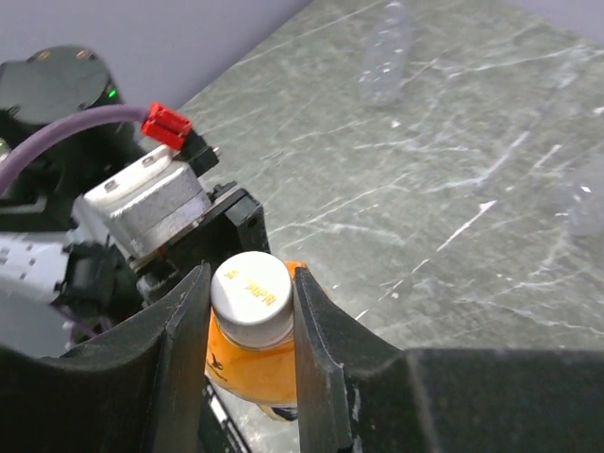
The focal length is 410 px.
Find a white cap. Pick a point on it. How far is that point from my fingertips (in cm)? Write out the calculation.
Where the fingertips would meet: at (251, 276), depth ≈ 14.9 cm
White cap: at (250, 283), depth ≈ 14.6 cm
Forward = object depth − fingertip depth = 14.6 − 14.9 = -0.3 cm
Right of the fingertips ≈ 0.0 cm
Down from the fingertips ≈ 0.2 cm
Distance = √(forward² + right² + down²) = √((-0.3)² + 0.0² + 0.2²) = 0.4 cm
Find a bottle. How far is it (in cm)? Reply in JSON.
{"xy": [250, 367], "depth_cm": 16.4}
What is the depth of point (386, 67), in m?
0.656
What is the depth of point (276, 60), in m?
0.740
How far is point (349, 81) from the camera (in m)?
0.669
